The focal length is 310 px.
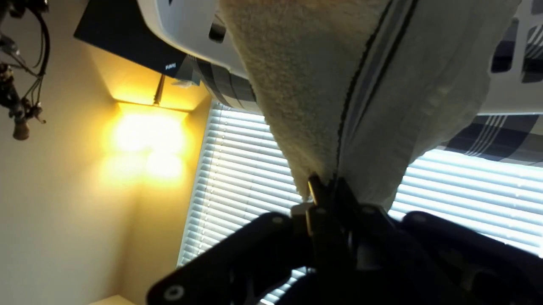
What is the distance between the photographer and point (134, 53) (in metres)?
0.925

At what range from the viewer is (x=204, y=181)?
205.2cm

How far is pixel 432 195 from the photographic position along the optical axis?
4.263 ft

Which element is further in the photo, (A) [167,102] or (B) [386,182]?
(A) [167,102]

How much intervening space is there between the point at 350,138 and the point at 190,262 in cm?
9.7

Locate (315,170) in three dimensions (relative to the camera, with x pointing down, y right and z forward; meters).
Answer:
(0.009, 0.023, 0.165)

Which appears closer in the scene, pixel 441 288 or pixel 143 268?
pixel 441 288

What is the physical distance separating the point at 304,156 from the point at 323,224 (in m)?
0.057

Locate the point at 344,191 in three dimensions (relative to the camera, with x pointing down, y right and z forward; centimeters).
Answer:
(1.7, 3.4, 14.5)

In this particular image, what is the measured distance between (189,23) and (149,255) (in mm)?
2069

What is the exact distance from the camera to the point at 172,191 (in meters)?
2.120

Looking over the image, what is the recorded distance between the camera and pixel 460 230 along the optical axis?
4.37 inches

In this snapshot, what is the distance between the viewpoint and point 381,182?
0.169 meters

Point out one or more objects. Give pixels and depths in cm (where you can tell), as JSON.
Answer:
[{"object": "basket", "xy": [508, 95]}, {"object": "towel", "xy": [314, 92], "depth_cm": 15.2}]

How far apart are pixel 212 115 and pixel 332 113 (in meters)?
2.013

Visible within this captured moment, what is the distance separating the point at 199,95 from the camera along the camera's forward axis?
7.040ft

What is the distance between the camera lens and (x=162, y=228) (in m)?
2.113

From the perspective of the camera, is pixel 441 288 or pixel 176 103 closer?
pixel 441 288
